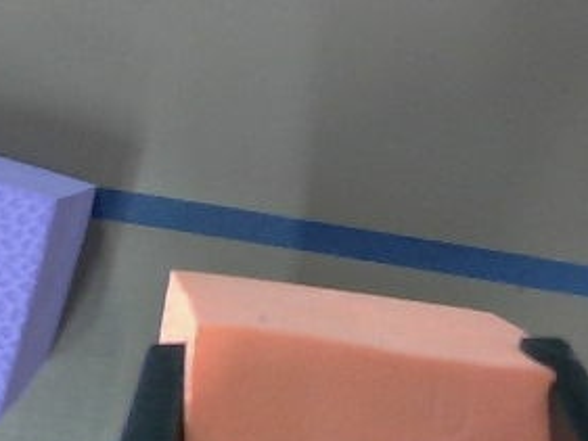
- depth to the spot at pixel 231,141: 11.8 inches
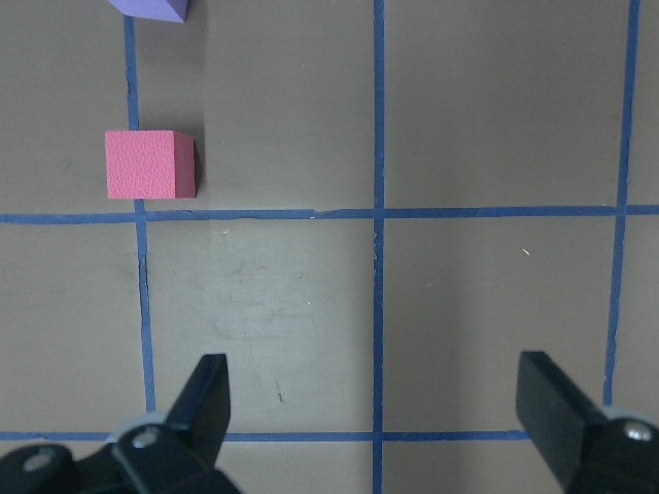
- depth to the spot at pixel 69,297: 19.6 inches
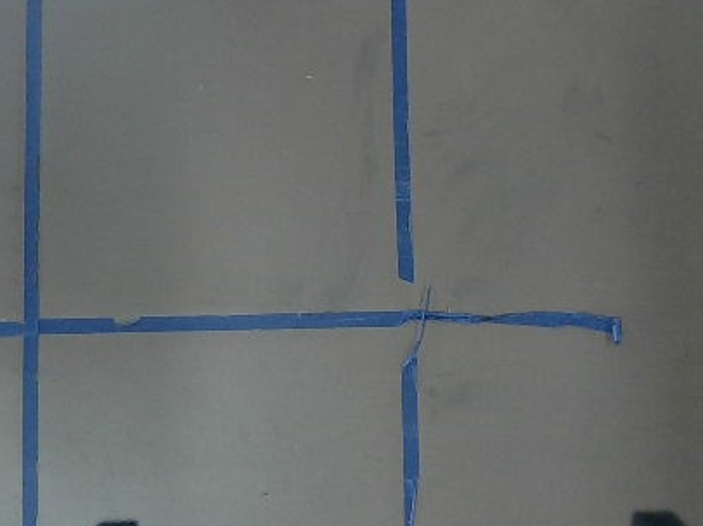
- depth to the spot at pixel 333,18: 20.8 inches
